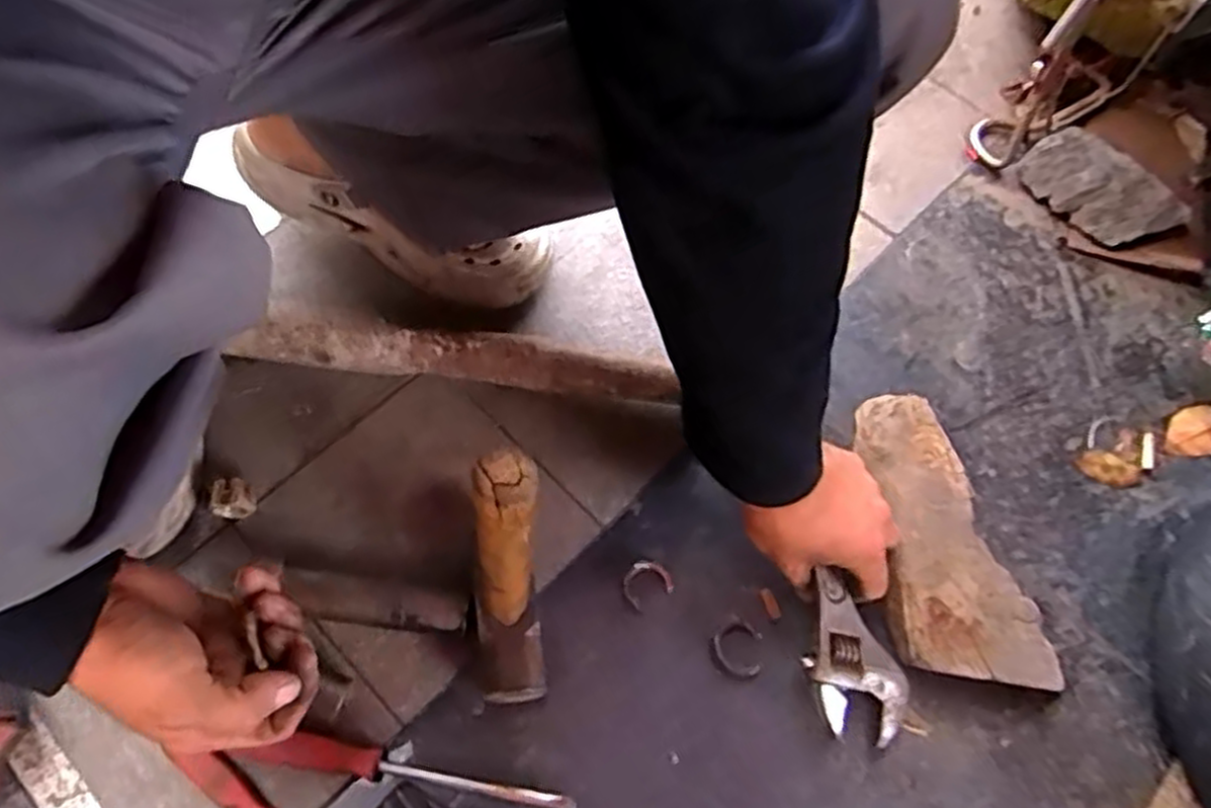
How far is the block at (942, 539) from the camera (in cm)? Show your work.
Opposite edges: (875, 397), (988, 681)
Actual size parallel to the image plane ≈ 23.2 cm
Size in the image = √((988 - 875)² + (681 - 397)²) = 306 px
Focal length ≈ 790 px
Depth = focal length · actual size / size in the image = 790 · 23.2 / 306 = 59.9 cm
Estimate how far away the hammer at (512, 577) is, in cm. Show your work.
Opposite edges: (502, 448), (512, 704)
Actual size parallel to the image plane ≈ 14.5 cm
Size in the image = √((512 - 502)² + (704 - 448)²) = 256 px
Depth = focal length · actual size / size in the image = 790 · 14.5 / 256 = 44.7 cm
